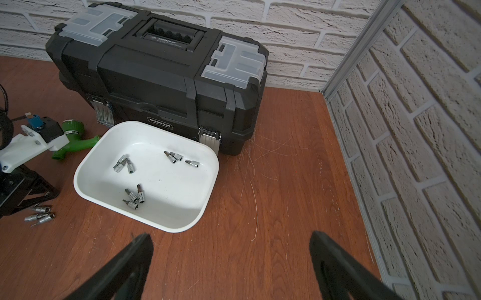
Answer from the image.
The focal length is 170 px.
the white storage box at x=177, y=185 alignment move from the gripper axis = left 12.0 cm, down 14.6 cm
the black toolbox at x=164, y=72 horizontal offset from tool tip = left 11.8 cm
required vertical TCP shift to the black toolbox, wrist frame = up 6.6 cm
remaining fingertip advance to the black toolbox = 24.7 cm
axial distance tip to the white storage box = 23.0 cm
